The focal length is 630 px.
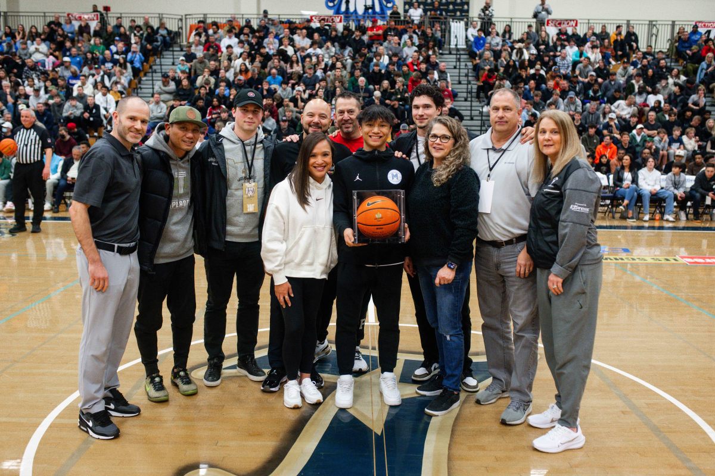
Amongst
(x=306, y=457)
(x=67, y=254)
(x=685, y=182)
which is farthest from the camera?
(x=685, y=182)

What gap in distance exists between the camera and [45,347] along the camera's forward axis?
4691 millimetres

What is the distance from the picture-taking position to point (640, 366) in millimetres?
4457

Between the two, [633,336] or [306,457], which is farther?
[633,336]

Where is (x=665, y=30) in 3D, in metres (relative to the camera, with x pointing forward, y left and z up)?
(21.44, -10.44, 7.05)

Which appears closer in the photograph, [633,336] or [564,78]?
[633,336]

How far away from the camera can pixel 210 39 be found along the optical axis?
17984 mm

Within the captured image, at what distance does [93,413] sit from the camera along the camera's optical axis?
335 cm

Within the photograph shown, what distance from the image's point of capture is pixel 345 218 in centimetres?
366

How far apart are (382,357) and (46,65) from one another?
16.8m

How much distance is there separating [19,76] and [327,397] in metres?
16.1

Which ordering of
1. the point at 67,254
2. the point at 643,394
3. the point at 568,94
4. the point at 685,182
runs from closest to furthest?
the point at 643,394 < the point at 67,254 < the point at 685,182 < the point at 568,94

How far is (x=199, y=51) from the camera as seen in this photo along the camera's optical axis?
59.3 feet

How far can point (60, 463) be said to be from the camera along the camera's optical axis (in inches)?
121

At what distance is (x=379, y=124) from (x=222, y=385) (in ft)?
6.34

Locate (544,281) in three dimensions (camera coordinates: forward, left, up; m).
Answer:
(3.28, -0.97, -0.22)

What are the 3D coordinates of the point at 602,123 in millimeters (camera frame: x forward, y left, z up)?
(14344, -5555, 2599)

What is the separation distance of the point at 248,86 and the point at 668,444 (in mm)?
13492

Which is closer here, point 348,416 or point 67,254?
point 348,416

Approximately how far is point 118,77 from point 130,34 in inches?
150

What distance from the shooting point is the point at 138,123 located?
3.31 metres

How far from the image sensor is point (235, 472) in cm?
302

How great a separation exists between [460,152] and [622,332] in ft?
8.73
